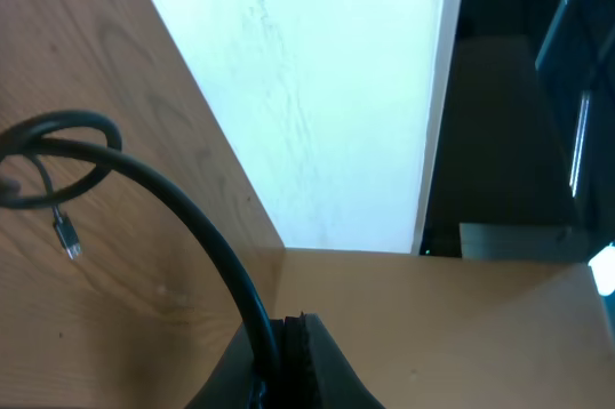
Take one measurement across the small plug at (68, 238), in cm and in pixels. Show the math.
Physical span ≈ 4.4 cm
Endpoints: (59, 216), (76, 256)
Span in the image = √((76 - 59)² + (256 - 216)²) = 43 px
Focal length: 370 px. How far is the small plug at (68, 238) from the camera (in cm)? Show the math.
Distance from the camera = focal length × physical span / span in the image = 370 × 4.4 / 43 = 37.9 cm
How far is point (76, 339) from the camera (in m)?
0.373
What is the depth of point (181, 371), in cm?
56.8
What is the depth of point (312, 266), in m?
1.042
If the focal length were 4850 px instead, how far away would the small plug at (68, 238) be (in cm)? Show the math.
Distance from the camera = focal length × physical span / span in the image = 4850 × 4.4 / 43 = 496.3 cm
